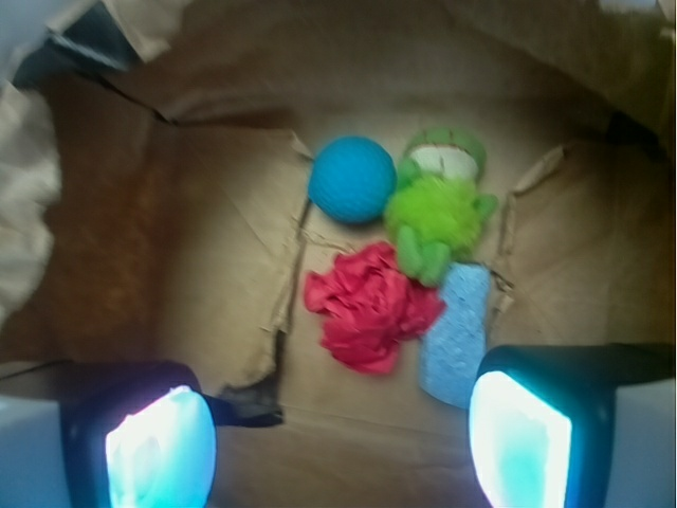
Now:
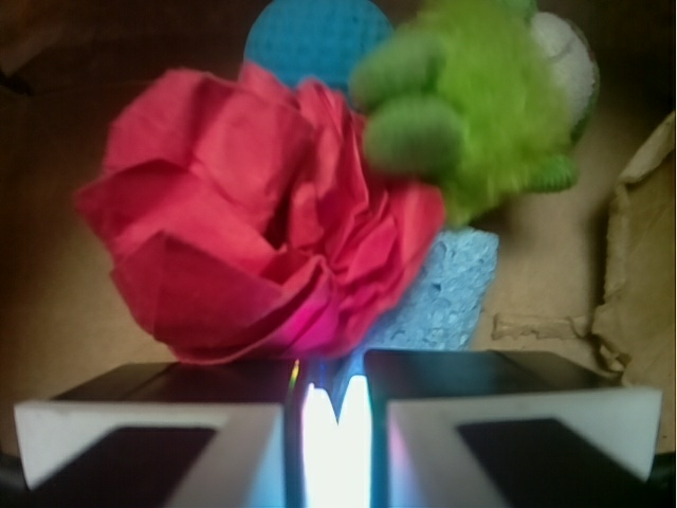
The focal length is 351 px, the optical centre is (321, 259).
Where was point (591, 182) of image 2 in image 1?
[509, 185]
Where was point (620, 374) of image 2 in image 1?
[509, 292]
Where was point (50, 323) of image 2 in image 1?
[209, 260]
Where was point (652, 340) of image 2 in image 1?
[531, 276]
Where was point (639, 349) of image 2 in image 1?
[523, 281]
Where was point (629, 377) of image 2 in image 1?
[515, 295]
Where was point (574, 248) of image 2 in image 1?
[492, 224]
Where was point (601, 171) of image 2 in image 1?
[517, 178]
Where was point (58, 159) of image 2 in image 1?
[202, 167]
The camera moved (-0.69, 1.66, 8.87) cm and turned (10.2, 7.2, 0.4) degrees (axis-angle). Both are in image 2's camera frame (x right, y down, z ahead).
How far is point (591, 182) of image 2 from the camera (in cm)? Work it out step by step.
Match in image 1: (509, 185)
Lens distortion: too large to triangulate
Depth: about 9.6 cm
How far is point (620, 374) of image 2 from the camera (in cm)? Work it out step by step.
Match in image 1: (509, 292)
Lens distortion: too large to triangulate
Depth: about 8.3 cm
